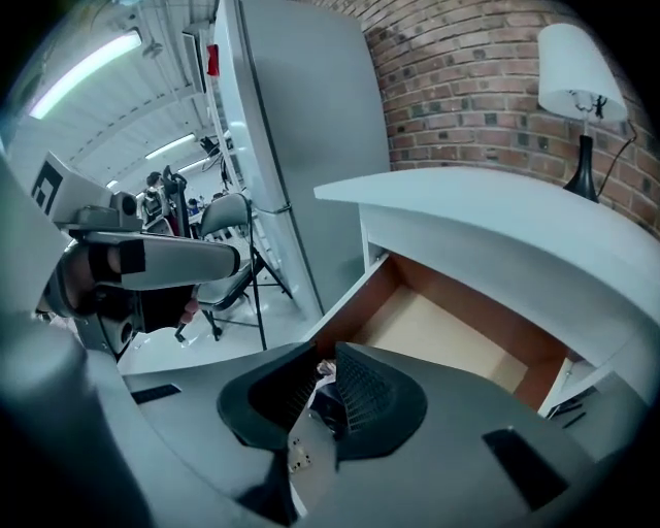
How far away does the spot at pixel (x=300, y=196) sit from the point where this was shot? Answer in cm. Looks like 46.2 centimetres.
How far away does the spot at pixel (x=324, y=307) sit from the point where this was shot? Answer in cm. Looks like 71.4 centimetres.
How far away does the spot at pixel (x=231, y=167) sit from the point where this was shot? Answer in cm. Looks like 74.2 centimetres.
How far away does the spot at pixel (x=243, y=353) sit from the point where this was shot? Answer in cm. Looks like 82.1 centimetres.
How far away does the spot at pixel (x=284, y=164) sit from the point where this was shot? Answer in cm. Looks like 39.7 centimetres.
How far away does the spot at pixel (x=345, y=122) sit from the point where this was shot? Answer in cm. Looks like 42.7 centimetres.
